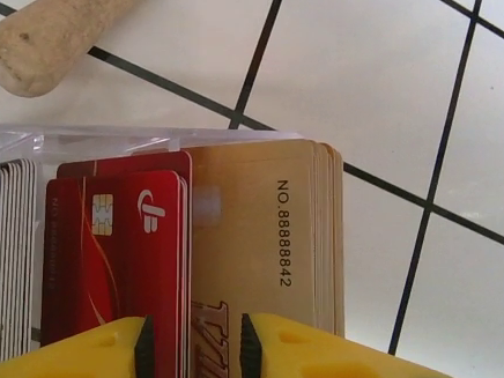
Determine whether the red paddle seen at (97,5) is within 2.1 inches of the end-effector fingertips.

Nope.

